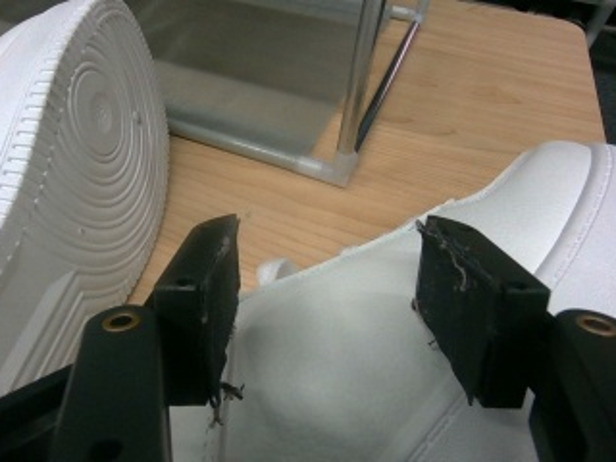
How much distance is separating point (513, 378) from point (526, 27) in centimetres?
46.9

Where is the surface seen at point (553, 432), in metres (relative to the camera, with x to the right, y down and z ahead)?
(0.039, 0.032, 0.069)

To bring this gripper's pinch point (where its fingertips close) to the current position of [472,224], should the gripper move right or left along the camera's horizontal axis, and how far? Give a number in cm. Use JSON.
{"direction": "right", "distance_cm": 4.4}

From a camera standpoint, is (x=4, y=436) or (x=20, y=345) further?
(x=20, y=345)

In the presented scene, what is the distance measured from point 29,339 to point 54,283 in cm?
2.1

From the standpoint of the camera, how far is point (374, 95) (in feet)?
1.069

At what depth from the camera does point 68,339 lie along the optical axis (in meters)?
0.159

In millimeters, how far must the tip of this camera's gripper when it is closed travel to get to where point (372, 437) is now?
46

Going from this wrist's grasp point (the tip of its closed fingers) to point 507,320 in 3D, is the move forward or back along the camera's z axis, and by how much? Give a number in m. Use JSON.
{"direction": "back", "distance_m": 0.040}

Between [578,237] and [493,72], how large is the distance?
0.302 metres

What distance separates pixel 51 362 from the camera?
151mm

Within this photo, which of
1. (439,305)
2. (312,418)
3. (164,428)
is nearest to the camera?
(164,428)

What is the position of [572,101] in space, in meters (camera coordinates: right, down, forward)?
(0.217, -0.107, 0.352)

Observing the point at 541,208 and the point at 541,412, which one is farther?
the point at 541,208

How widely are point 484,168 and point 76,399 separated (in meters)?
0.286

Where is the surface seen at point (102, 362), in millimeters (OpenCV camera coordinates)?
(-29, 19, 58)

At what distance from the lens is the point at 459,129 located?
314 mm

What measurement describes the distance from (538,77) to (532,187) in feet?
0.955

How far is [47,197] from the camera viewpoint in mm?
143

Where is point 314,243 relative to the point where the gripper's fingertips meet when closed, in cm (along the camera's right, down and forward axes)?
(0.0, 0.1, 12.3)

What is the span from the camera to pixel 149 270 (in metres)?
0.215

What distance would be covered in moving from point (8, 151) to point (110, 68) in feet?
0.222

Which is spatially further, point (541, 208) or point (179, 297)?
point (541, 208)

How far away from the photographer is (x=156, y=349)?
0.203 feet

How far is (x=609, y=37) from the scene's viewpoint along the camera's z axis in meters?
1.771

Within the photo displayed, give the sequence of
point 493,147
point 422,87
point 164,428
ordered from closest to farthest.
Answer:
point 164,428 → point 493,147 → point 422,87

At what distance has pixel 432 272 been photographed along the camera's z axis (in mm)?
97
